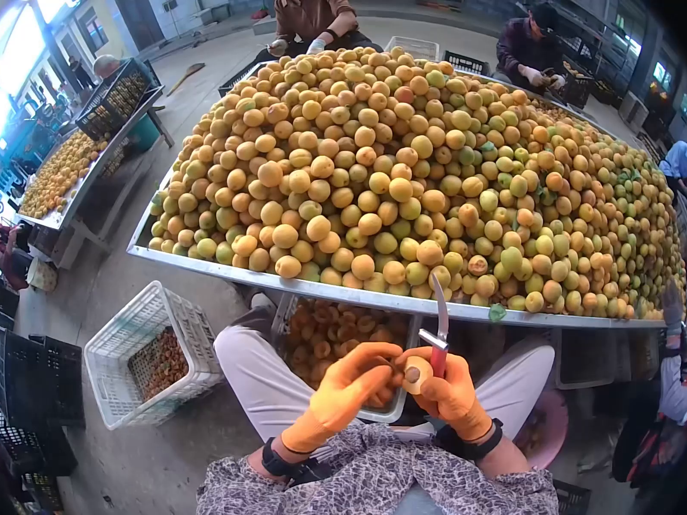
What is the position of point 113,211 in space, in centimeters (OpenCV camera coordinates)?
(-129.7, -26.1, 104.8)

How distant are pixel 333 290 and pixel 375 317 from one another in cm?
26.5

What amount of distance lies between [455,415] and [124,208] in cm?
169.3

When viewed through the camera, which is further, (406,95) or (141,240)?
(141,240)

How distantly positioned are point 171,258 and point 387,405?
61.7 centimetres

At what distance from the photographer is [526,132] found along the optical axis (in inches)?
19.09

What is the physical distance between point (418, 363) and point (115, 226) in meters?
1.567

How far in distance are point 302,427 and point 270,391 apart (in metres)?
0.208

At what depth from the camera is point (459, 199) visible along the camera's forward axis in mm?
536

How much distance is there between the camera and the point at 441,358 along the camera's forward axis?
0.260 metres

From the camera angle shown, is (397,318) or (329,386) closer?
(329,386)

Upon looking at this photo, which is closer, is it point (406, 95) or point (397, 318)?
point (406, 95)

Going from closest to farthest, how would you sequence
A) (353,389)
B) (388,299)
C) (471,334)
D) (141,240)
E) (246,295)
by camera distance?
(353,389), (388,299), (141,240), (471,334), (246,295)

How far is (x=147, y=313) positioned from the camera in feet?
2.388

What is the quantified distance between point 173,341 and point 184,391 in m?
0.276

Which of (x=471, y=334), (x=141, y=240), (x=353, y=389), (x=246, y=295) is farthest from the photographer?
(x=246, y=295)

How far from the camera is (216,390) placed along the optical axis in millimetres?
762

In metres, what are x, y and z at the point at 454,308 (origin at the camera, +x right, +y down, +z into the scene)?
(0.200, 0.091, 0.436)

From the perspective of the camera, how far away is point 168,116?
150.7 centimetres

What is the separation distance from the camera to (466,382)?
264 millimetres

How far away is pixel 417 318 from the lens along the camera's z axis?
0.615 meters

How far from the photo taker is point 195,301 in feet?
3.010

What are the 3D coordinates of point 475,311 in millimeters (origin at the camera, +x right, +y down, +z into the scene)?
(242, 99, 432)
